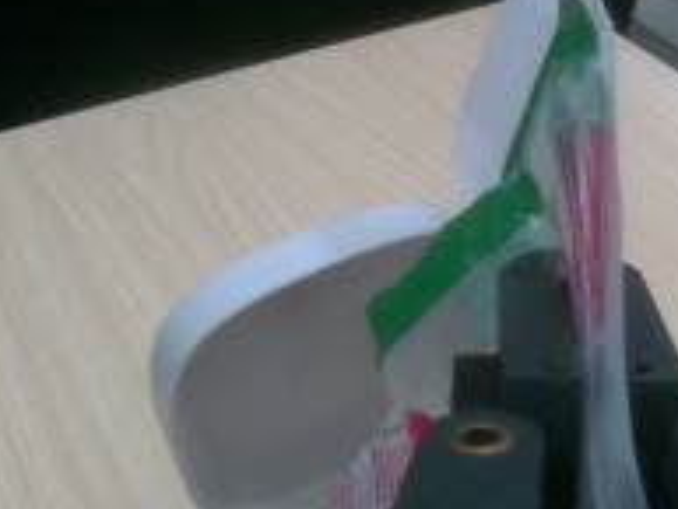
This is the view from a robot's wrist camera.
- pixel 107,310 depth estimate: 38.2 cm
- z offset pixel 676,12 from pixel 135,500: 175.8 cm
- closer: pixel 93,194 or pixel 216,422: pixel 216,422
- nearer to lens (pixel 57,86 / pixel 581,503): pixel 581,503
